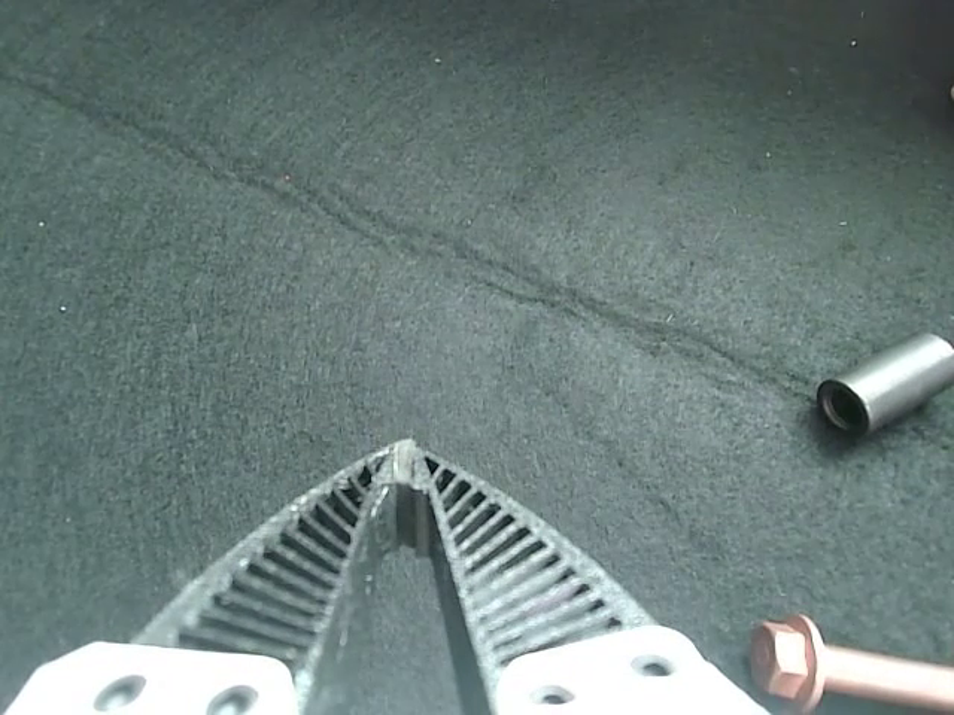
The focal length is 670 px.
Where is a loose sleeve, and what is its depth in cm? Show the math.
Position in the image: (889, 385)
Edges: (875, 357), (904, 414)
Span in pixels = sqrt((904 - 875)^2 + (414 - 357)^2) = 64 px
Actual span ≈ 2.0 cm
Depth = focal length * actual span / span in pixels = 670 * 2.0 / 64 = 20.9 cm
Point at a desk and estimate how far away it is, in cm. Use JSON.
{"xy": [449, 224], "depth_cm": 26.8}
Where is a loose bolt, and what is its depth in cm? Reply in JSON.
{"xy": [851, 669], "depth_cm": 15.9}
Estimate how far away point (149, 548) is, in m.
0.201
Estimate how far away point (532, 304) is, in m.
0.239
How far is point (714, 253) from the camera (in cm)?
24.9
